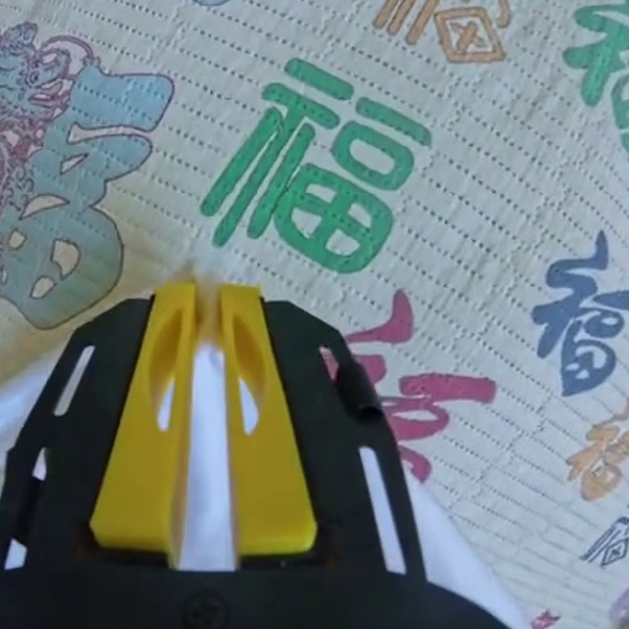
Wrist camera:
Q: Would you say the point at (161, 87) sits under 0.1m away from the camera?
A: Nope.
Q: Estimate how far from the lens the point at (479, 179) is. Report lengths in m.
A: 0.179m.
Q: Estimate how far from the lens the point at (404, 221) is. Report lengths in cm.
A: 18.2cm.
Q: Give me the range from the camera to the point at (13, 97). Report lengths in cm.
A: 16.0cm.
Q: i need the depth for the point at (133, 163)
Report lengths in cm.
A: 17.3cm.
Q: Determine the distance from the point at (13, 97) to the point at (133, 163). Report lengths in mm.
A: 86mm.
